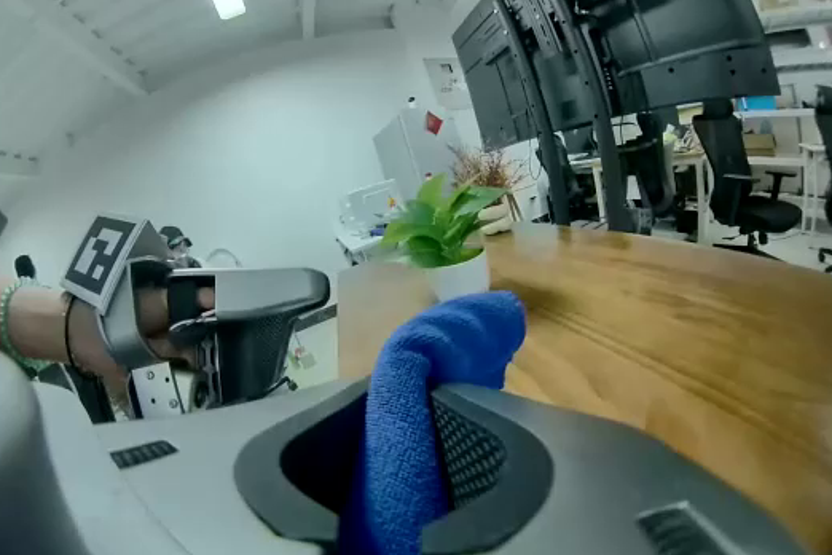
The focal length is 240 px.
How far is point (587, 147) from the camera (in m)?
2.085
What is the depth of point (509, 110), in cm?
90.1
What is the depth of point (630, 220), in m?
0.571
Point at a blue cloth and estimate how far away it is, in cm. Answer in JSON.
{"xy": [464, 338], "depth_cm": 10.5}
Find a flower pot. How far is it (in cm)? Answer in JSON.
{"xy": [467, 276], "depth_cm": 32.2}
